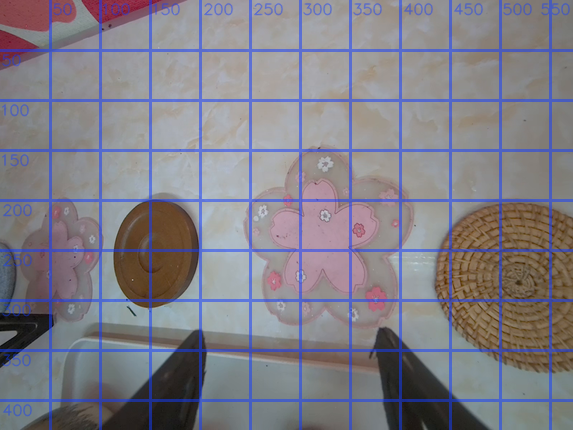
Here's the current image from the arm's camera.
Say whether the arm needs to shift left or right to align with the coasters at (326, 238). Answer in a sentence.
The lateral correction needed for the coasters at (326, 238) is to the right.

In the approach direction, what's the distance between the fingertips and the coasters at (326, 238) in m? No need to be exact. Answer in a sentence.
To be level with the coasters at (326, 238), the gripper must still advance 0.12 m.

